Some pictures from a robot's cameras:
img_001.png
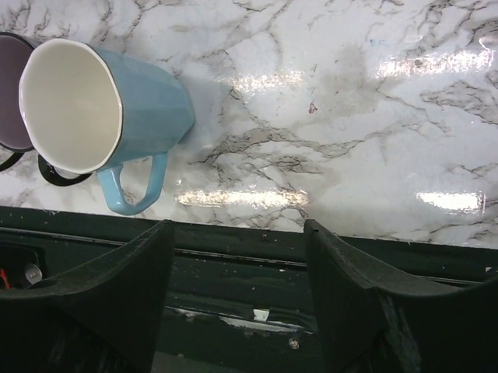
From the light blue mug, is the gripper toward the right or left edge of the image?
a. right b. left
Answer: a.
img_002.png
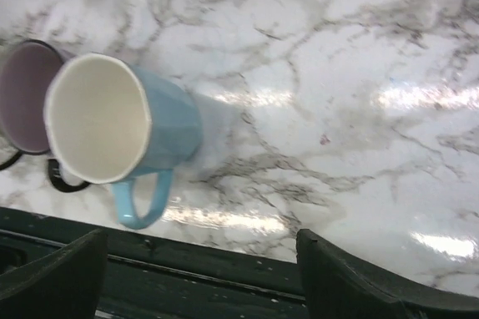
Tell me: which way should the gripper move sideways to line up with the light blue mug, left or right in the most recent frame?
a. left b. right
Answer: a.
